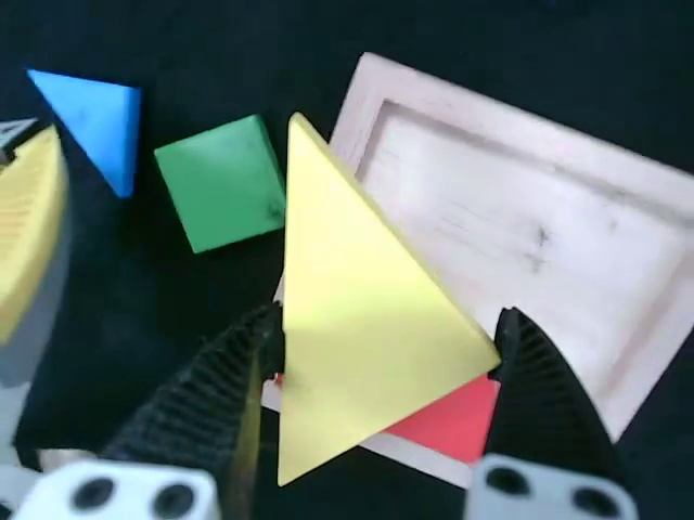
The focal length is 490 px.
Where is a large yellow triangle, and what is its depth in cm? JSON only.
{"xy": [358, 325], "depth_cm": 11.7}
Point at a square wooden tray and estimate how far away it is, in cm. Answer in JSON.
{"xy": [521, 217], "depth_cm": 15.0}
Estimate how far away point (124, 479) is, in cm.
7.3
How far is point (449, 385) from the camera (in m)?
0.12
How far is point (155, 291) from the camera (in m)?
0.17
